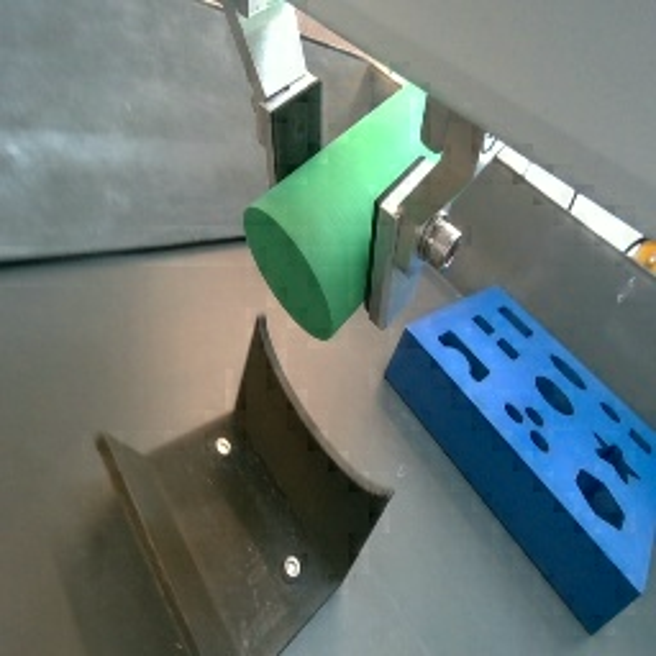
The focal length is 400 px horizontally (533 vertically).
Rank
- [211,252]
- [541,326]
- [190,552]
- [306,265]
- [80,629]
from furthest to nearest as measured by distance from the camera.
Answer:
[541,326]
[211,252]
[190,552]
[80,629]
[306,265]

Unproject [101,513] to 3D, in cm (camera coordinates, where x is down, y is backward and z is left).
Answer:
(8.0, -22.8, 12.6)

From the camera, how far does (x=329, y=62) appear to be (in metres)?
0.592

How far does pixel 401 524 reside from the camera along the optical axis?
303mm

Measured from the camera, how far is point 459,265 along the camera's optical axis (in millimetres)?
601

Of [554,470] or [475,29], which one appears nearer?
[475,29]

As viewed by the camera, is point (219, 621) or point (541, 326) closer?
point (219, 621)

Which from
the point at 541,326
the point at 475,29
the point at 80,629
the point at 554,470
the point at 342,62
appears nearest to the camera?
the point at 475,29

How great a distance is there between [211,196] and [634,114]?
421 mm

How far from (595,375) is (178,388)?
1.652 ft

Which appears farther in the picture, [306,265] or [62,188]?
[62,188]

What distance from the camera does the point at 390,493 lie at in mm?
215

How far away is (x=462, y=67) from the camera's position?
7.0cm

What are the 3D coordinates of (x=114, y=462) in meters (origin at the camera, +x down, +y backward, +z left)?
(0.053, -0.208, 0.108)

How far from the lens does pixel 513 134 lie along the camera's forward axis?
6.7 centimetres

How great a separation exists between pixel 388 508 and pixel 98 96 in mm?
369

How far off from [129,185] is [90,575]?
10.43 inches

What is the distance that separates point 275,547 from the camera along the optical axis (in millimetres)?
246

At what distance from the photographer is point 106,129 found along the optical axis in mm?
363

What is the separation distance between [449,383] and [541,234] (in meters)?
0.293

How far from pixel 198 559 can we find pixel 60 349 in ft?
0.518

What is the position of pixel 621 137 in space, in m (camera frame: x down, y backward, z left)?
(-0.021, -0.057, -0.043)

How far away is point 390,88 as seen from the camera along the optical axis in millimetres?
657
